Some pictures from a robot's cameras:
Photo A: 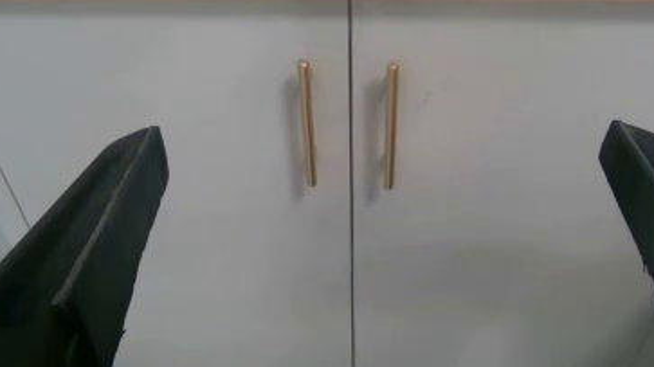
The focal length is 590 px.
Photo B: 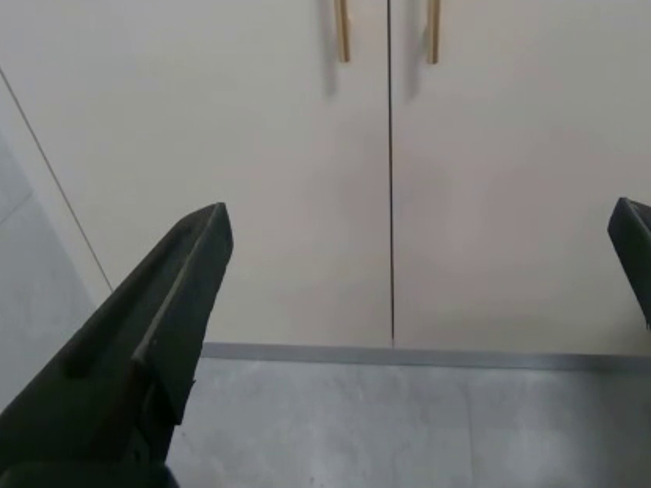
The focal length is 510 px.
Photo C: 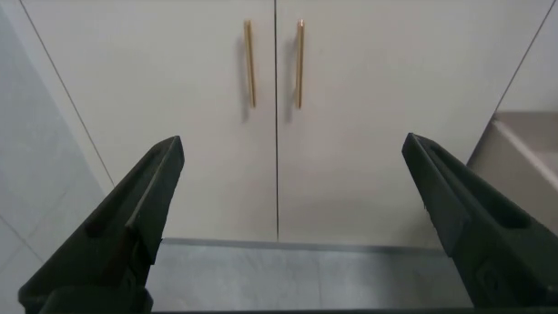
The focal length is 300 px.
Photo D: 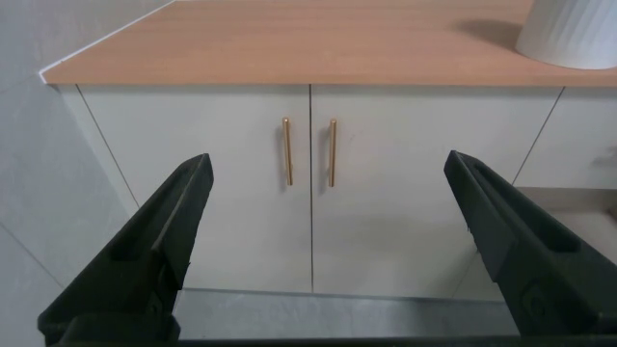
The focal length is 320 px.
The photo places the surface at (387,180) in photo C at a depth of 64.0 cm.
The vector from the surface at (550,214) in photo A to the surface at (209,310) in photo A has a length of 44.0 cm.
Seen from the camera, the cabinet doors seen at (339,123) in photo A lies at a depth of 55.9 cm.
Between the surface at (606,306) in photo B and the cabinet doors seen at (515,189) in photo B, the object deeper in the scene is the surface at (606,306) in photo B.
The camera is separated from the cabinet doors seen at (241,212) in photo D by 67.5 cm.
